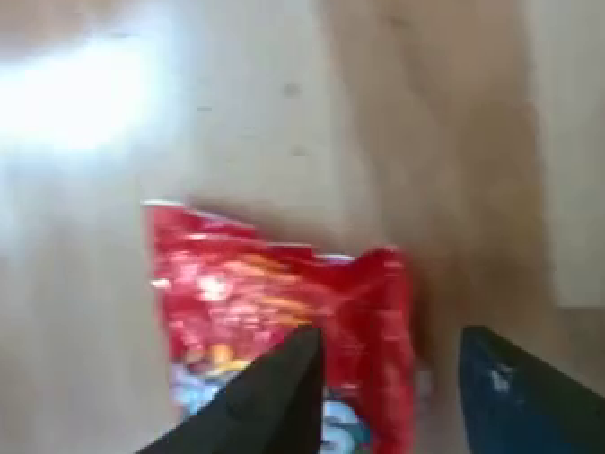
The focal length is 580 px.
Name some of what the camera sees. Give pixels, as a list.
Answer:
- red packet [279,331]

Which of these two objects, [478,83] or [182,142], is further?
[182,142]

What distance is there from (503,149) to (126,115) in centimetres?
10.5

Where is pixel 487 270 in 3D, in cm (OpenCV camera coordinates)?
(3.7, 0.9, 11.3)

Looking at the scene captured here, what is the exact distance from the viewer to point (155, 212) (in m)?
0.157

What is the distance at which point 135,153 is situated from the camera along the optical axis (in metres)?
0.166

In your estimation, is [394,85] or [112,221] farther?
[112,221]

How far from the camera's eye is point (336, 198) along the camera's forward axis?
0.131m

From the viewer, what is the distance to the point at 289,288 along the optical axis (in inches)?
4.96

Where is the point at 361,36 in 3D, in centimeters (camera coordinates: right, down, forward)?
(1.2, -3.9, 12.2)

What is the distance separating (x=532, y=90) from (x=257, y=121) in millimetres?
64

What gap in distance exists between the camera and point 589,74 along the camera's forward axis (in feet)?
0.322

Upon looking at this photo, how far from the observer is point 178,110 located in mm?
154

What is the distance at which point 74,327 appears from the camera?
0.197 metres

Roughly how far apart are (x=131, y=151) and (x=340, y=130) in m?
0.068

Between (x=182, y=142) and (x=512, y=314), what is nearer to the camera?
(x=512, y=314)

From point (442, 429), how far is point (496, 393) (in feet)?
0.155

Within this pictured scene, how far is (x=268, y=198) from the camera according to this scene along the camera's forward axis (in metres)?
0.142
